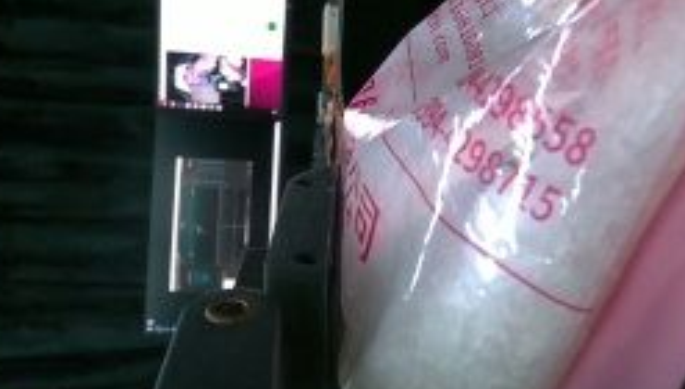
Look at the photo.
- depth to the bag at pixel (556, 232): 66 mm
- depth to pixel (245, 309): 82 mm
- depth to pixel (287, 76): 2072 mm
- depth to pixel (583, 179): 65 mm
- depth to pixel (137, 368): 2318 mm
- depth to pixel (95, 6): 2380 mm
